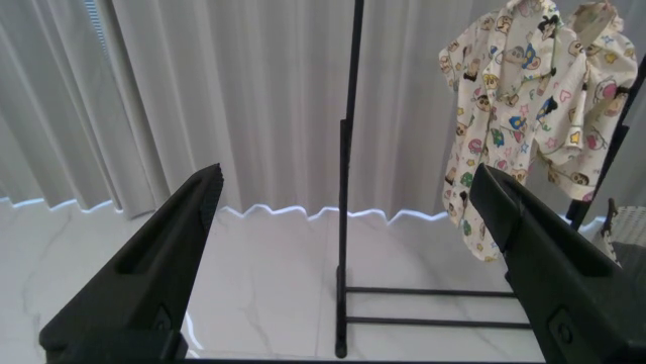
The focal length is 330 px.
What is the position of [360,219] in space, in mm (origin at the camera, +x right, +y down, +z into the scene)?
(203, 185, 1715)

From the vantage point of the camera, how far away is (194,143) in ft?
5.063

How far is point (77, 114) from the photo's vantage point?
1.523m

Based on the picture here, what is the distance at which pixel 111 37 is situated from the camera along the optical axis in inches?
51.30

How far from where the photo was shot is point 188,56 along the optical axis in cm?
133.7

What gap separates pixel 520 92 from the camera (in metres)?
0.763

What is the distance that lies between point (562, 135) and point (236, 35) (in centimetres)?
118.0

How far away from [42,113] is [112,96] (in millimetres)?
380

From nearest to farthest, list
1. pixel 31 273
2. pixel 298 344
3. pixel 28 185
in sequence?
pixel 298 344 < pixel 31 273 < pixel 28 185

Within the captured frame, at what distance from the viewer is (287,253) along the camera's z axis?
59.21 inches

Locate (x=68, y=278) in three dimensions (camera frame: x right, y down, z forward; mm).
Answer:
(-1081, 398, 1362)

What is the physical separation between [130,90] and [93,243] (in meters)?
0.754

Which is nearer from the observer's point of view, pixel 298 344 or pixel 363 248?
pixel 298 344

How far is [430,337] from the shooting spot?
44.99 inches

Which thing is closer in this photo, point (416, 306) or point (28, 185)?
point (416, 306)

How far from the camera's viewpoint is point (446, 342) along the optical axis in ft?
3.699

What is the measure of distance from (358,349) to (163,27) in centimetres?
141.5

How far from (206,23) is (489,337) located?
1.578 metres

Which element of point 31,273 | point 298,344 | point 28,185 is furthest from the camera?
point 28,185

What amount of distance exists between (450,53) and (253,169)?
3.417 feet

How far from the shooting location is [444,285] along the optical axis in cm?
134.2

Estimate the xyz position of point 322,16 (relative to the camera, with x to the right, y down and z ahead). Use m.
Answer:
(0.001, -0.668, 1.287)
